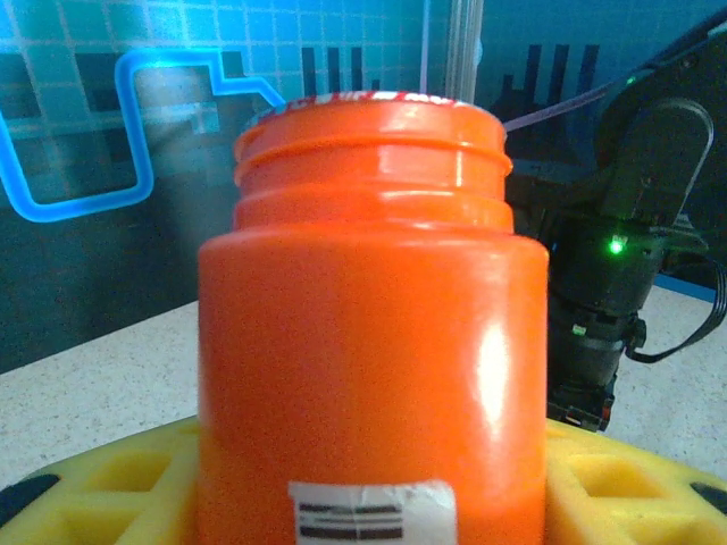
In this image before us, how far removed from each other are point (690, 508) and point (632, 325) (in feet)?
0.782

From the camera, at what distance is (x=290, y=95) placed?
581 mm

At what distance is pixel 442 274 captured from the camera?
4.6cm

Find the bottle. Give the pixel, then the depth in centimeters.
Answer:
[365,342], 4.5 centimeters

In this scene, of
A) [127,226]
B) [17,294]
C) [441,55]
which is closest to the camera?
[17,294]

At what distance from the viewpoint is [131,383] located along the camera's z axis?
0.432 m

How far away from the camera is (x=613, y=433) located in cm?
37.2

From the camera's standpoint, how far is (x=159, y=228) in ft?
1.691

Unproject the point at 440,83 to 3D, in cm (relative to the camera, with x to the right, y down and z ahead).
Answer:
(13.4, -32.9, 76.8)

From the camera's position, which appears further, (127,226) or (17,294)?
(127,226)

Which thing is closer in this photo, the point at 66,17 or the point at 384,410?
the point at 384,410

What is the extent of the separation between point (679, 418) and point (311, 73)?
56.7 cm

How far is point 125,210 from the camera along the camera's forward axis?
0.483 m

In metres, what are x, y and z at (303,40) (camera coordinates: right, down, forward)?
(-0.077, -0.300, 0.568)

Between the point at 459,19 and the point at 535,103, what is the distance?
191 mm

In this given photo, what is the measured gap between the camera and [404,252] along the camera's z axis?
45mm

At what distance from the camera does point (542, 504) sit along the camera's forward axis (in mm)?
55

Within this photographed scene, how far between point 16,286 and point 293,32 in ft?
1.396
